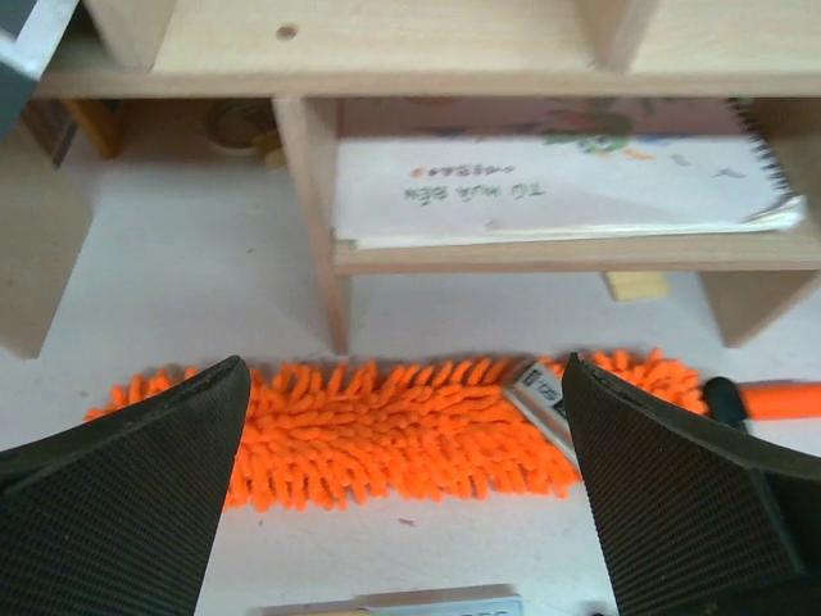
If I'm looking through this camera, how far away is the light wooden bookshelf at [305, 54]? Use a full sentence. -> By my estimate, the light wooden bookshelf at [305, 54] is 19.7 cm from the camera.
Quick sanity check: is the spiral book at [438, 172] closer than 40 cm to the end effector tips? -> Yes
My fingers vs the light wooden bookshelf at [305, 54]: how far apart, left to right? Use a full sentence. -> Measured sideways from the fingers, the position of the light wooden bookshelf at [305, 54] is 3.9 cm left.
